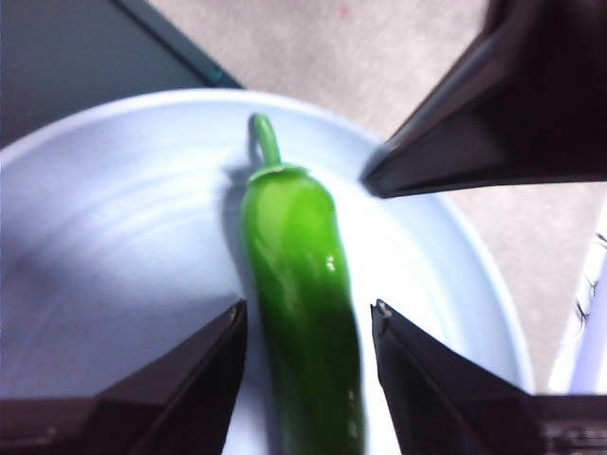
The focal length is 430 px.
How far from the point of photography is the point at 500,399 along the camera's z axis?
0.069 metres

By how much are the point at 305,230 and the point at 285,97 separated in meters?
0.155

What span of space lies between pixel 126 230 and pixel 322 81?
174mm

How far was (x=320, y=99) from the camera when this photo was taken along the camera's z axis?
275 millimetres

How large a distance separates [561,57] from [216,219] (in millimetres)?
122

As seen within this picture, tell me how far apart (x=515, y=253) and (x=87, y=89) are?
0.908ft

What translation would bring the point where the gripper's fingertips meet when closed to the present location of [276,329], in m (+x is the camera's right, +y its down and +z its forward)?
(-0.011, 0.005, 0.003)

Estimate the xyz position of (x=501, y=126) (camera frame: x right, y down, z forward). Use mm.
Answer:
(49, -26, 111)

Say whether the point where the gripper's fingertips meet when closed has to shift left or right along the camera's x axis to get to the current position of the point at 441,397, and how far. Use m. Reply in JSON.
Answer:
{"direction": "right", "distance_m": 0.025}

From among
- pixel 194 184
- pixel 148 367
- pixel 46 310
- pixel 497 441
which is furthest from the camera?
pixel 194 184

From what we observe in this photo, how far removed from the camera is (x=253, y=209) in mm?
139

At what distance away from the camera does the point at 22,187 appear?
5.06 inches

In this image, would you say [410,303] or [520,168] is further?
[410,303]

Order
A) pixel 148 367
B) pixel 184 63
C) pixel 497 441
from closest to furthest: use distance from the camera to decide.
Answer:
pixel 497 441 → pixel 148 367 → pixel 184 63

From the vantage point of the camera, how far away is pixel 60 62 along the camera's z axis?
8.56 inches

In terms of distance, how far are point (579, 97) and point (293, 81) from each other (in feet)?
0.660

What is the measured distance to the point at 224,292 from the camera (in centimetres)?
16.3

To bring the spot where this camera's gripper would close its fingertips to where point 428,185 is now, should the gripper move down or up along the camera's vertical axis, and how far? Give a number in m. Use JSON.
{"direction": "up", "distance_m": 0.042}

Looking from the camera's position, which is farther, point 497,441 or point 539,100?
point 539,100

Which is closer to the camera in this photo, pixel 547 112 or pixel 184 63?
pixel 547 112

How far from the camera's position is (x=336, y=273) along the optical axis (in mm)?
137

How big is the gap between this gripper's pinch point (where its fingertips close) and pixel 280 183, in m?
0.043

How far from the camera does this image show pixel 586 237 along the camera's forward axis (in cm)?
32.2

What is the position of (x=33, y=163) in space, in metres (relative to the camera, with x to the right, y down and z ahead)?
(-0.081, -0.019, 0.127)

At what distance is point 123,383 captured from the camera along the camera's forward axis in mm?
85

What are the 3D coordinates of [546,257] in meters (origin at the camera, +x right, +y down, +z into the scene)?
(0.165, 0.021, 0.303)

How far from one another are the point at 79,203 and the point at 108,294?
0.106ft
